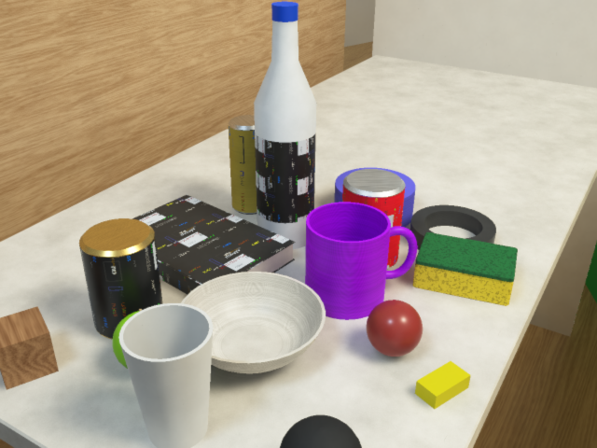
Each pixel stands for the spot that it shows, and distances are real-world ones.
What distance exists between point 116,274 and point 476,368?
36.8cm

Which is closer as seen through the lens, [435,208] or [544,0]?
[435,208]

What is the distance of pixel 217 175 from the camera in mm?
1024

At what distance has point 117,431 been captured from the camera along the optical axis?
552mm

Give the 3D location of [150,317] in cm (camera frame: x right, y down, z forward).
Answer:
(-12.5, 7.9, 53.1)

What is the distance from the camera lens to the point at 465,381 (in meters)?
0.593

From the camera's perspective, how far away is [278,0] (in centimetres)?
143.6

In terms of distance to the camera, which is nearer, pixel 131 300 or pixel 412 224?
pixel 131 300

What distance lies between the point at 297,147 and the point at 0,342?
381 millimetres

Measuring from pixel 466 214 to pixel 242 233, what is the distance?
30.8 cm

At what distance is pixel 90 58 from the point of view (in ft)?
3.341

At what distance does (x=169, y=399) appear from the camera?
49.6cm

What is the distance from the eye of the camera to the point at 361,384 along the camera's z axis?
1.989 ft

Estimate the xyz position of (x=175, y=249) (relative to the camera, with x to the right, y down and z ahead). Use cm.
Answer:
(-15.0, 3.1, 76.9)

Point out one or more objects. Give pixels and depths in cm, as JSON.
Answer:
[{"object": "can", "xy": [119, 271], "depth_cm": 61.4}, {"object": "ball", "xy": [394, 328], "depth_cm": 60.9}, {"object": "mug", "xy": [351, 263], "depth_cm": 65.8}, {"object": "sponge", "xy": [465, 268], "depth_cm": 71.4}]

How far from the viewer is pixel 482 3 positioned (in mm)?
1514

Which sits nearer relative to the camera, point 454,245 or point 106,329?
point 106,329
